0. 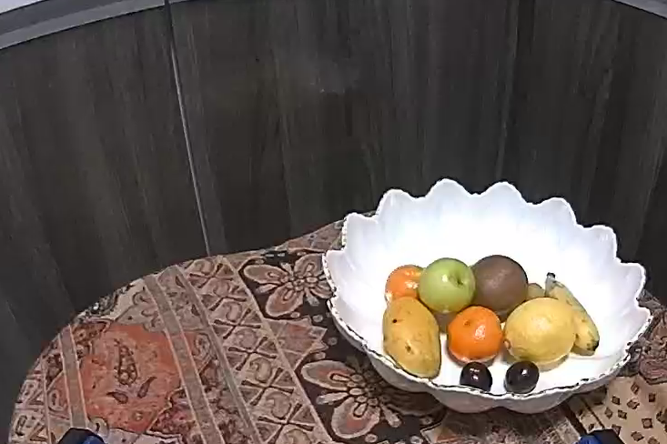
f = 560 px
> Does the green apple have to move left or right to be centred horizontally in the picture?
Left
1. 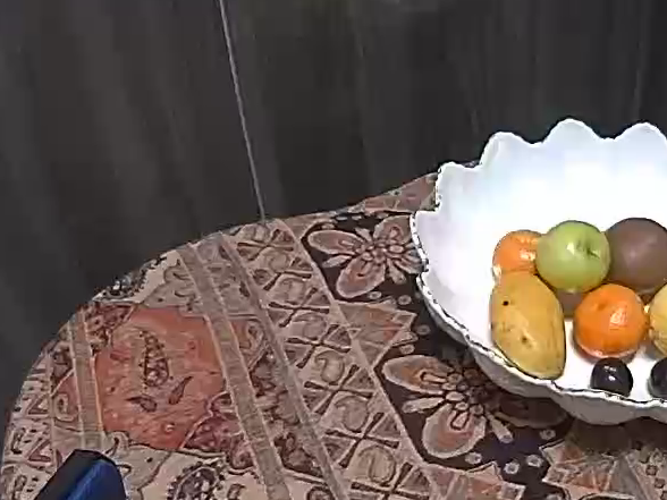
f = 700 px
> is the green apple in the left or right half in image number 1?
Right
